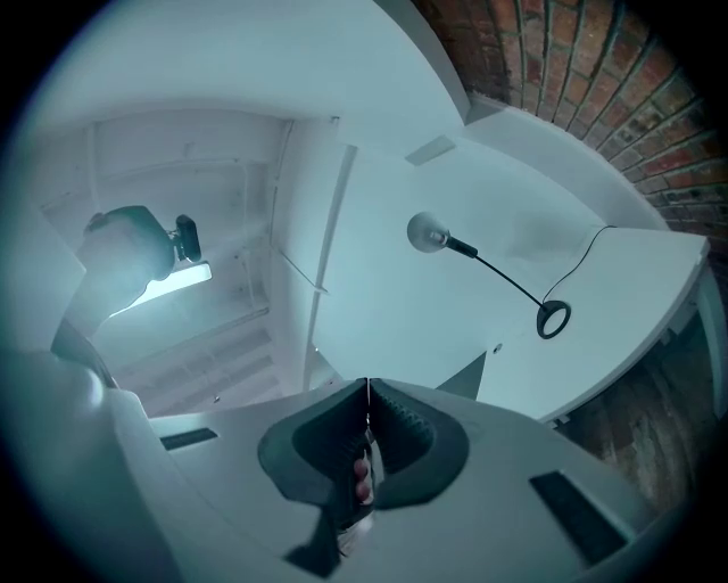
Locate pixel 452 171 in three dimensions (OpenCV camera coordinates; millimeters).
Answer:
(379, -572, 656)

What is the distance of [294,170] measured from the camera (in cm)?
124.9

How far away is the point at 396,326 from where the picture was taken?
1.161 m

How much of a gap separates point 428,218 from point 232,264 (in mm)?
2342

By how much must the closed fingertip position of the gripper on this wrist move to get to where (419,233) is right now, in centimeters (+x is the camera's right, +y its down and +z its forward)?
(17.6, -26.3, 46.2)

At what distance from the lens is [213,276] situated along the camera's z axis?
66.20 inches

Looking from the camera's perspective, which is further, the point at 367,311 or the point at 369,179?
the point at 367,311

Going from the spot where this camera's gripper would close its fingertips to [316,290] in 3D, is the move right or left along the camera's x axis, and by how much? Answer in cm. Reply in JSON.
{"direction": "left", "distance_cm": 49.9}

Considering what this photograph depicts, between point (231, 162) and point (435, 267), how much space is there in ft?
6.192

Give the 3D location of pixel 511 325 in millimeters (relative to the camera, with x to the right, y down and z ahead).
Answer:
(686, 152, 693)

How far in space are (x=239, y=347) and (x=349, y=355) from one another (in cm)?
275.7

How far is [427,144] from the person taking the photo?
22.23 inches

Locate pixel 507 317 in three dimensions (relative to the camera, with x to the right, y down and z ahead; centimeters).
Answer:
(66.3, 11.2, 69.6)

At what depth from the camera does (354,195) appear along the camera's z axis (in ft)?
3.417

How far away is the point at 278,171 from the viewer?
135.9 cm

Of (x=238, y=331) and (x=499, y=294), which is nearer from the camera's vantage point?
(x=499, y=294)

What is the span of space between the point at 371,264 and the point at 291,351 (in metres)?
2.327

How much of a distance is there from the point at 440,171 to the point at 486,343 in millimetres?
905

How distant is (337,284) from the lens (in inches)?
56.20

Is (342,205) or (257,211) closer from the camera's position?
(342,205)

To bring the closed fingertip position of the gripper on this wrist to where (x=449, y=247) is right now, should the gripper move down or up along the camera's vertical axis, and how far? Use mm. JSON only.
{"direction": "up", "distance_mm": 226}

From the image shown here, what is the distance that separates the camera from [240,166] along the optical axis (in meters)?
1.133

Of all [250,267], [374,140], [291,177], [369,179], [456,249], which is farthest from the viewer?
[250,267]

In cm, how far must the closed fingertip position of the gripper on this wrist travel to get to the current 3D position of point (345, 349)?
166.3

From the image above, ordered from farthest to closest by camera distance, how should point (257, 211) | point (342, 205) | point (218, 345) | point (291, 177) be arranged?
1. point (218, 345)
2. point (257, 211)
3. point (291, 177)
4. point (342, 205)

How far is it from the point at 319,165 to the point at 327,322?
4.642 ft

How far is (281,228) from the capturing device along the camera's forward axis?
64.92 inches
